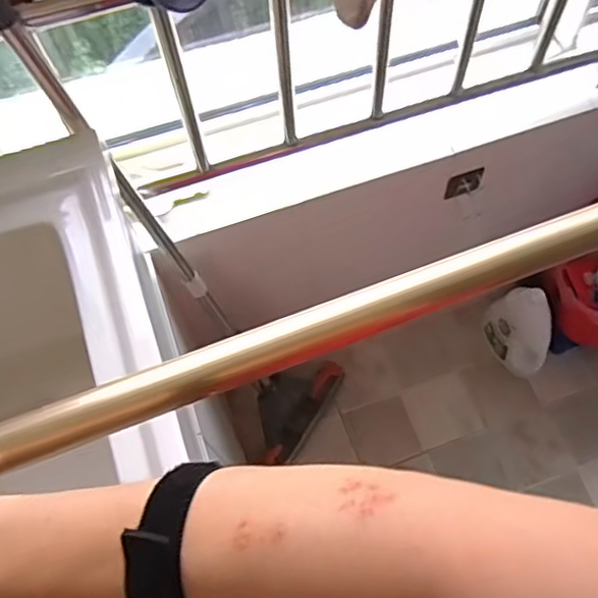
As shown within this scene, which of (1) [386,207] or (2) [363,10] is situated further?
(1) [386,207]

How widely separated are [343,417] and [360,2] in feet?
3.674

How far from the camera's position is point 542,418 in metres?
1.571

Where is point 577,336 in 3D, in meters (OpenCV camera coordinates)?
(0.679, 0.092, 1.477)

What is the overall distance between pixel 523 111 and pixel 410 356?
0.761 meters

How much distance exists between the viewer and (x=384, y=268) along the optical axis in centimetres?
122.8

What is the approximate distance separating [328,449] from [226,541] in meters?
1.349

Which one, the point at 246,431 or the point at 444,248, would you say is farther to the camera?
the point at 246,431

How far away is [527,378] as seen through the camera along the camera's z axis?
1.609 metres

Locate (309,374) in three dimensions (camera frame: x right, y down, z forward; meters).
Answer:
(0.027, 0.187, 1.524)

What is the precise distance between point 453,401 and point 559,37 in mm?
909

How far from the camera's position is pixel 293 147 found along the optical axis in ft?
3.062

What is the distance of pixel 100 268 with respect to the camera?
61.2 centimetres

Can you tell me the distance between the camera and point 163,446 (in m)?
0.528

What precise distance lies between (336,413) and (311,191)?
73.0cm

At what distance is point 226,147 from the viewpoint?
2.976ft

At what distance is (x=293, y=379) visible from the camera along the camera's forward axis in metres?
1.502

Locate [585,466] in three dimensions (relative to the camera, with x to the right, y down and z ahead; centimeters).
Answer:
(72.1, 42.0, 151.9)

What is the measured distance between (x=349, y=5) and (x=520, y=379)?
1202mm

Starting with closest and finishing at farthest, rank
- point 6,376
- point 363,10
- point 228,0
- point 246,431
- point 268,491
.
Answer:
1. point 268,491
2. point 363,10
3. point 6,376
4. point 228,0
5. point 246,431

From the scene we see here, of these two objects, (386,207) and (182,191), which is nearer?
(182,191)

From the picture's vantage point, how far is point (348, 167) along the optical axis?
103.7 cm

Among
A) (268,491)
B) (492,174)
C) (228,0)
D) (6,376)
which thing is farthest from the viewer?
(492,174)
